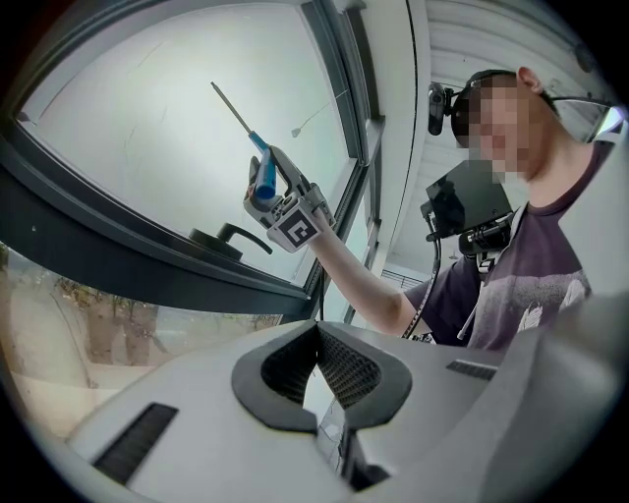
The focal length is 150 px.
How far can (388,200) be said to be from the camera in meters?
1.901

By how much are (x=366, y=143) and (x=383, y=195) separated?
1.409 metres

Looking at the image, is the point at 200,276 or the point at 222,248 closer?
the point at 200,276

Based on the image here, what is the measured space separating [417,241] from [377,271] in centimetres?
110.6

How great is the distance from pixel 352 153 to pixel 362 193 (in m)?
0.235

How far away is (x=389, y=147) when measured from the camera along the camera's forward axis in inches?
46.94

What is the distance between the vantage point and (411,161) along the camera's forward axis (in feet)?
4.159

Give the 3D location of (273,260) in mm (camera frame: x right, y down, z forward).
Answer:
(-133, 37, 476)

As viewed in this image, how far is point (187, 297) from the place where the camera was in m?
0.192

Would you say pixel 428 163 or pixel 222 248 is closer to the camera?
pixel 222 248

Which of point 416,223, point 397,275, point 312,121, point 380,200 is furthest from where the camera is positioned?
point 397,275

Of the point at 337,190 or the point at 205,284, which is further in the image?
the point at 337,190

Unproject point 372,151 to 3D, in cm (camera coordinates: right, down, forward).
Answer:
(37.2, -62.3, 80.4)

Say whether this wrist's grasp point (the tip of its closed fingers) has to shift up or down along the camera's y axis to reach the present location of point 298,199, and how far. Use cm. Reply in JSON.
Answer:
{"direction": "up", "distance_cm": 12.4}

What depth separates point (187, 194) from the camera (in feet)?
0.671

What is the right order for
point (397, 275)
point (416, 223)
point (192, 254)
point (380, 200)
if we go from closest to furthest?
point (192, 254)
point (380, 200)
point (416, 223)
point (397, 275)

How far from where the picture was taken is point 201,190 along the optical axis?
0.226m

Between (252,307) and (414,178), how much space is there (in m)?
1.984

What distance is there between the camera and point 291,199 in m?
0.214

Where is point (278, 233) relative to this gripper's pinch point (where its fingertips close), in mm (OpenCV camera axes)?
(-60, -78, 104)

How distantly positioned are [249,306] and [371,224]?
2465mm

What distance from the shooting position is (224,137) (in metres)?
0.227

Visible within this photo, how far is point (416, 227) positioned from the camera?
249.5 centimetres

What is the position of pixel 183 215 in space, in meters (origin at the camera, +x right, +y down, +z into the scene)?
(-0.229, -0.060, 0.207)

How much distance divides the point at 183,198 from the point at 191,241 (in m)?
0.081

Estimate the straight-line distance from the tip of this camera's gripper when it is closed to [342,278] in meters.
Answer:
0.165

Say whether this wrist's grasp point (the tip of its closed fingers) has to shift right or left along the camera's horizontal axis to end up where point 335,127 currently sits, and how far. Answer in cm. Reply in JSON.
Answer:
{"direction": "right", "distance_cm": 9.0}
